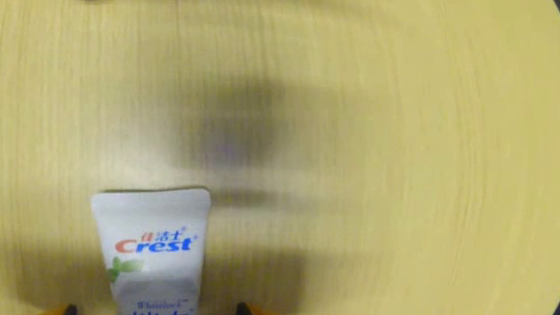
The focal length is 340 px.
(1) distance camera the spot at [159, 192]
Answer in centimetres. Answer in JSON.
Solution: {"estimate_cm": 12.9}
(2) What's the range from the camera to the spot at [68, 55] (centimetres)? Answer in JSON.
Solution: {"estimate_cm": 12.5}
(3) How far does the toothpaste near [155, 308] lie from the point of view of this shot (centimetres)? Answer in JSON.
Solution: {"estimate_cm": 11.6}
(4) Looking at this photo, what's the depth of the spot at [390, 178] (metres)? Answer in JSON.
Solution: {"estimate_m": 0.159}
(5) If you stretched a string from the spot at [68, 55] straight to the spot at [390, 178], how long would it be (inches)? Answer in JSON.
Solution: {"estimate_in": 6.3}
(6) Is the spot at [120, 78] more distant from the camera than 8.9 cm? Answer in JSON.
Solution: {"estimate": true}
